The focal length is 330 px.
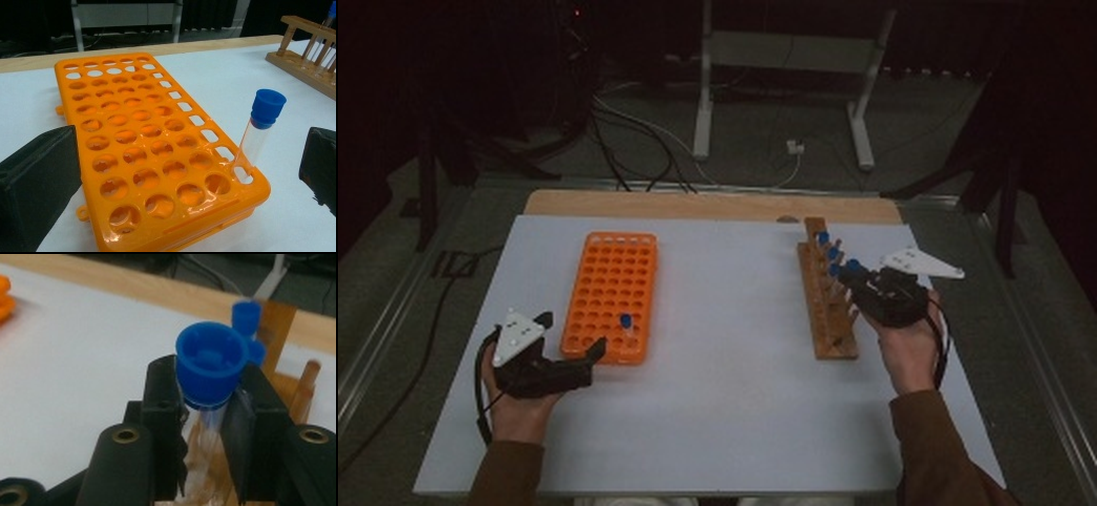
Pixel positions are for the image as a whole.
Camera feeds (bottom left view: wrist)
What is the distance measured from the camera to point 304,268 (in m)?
1.727

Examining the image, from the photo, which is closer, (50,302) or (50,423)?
(50,423)

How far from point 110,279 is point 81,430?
292mm

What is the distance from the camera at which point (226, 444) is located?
3.66 inches

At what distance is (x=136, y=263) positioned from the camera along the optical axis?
1.641m

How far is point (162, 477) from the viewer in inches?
3.20

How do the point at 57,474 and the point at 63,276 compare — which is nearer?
the point at 57,474

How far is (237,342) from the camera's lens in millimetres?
80

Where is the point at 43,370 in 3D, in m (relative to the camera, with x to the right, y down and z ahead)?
(-0.125, -0.009, 0.332)

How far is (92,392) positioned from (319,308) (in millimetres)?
1435

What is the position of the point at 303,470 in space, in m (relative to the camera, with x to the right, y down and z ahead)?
(0.025, 0.017, 0.062)

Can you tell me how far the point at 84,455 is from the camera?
26.4 cm

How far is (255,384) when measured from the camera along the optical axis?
88 millimetres

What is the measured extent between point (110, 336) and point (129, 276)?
177 mm

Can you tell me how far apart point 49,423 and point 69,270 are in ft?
1.046

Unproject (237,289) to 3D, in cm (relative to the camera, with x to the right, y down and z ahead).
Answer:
(34.3, -44.6, 162.0)

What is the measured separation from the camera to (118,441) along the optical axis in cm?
7.0

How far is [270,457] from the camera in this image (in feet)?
0.259

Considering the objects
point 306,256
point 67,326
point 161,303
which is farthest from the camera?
point 306,256

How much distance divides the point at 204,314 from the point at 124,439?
373mm

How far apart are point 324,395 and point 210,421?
0.246 meters

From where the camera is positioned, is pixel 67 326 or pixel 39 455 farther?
pixel 67 326

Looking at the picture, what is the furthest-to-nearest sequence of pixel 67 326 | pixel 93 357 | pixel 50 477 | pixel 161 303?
1. pixel 161 303
2. pixel 67 326
3. pixel 93 357
4. pixel 50 477
